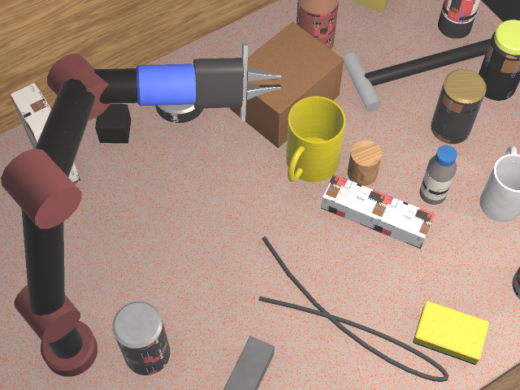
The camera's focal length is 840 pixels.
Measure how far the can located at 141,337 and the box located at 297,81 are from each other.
About 0.48 metres.
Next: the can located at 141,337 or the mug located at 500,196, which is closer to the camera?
The can.
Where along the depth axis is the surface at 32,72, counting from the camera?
About 1.56 metres.
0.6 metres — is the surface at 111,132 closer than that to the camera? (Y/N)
N.
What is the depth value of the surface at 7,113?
About 1.61 metres.
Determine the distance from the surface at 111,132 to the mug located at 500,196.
About 0.62 metres.
